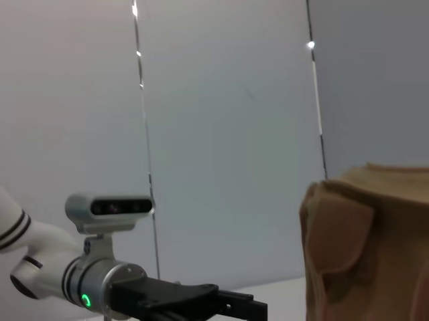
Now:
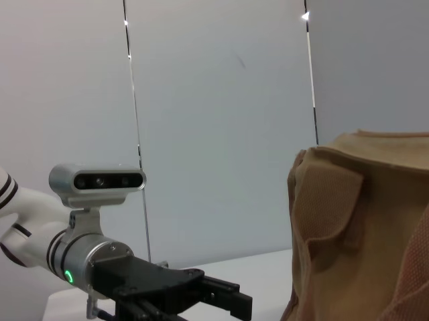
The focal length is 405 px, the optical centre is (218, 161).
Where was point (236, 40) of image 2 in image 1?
[244, 70]
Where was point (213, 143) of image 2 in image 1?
[222, 169]
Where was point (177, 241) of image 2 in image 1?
[187, 267]
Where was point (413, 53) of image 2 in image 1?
[417, 85]
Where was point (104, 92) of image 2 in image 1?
[117, 121]
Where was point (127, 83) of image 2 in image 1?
[139, 112]
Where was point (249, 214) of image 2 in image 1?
[258, 239]
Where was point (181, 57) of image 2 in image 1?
[192, 87]
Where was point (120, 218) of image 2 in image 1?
[130, 244]
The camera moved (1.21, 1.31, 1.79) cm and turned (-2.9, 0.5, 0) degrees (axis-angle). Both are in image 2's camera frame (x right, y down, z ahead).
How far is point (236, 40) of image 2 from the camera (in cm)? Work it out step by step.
In image 1: (244, 70)
Lens distortion: small
Corrected for the turn = (244, 70) rotated by (2.9, -0.5, 0) degrees = (241, 48)
Shift in y = 48 - 40 = 8 px, too small to triangulate
Estimated depth ~ 88.8 cm
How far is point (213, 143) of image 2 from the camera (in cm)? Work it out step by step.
In image 1: (222, 169)
Lens distortion: small
Corrected for the turn = (222, 169) rotated by (2.9, -0.5, 0) degrees = (218, 148)
Shift in x = 218 - 213 = 5 px, too small to triangulate
Estimated depth ~ 89.2 cm
